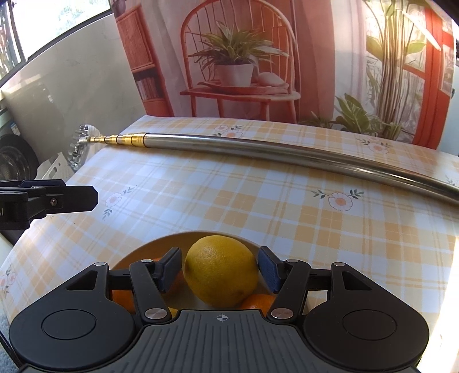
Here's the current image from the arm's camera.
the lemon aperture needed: 4.3 cm
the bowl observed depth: 20.2 cm
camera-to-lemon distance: 11.3 cm
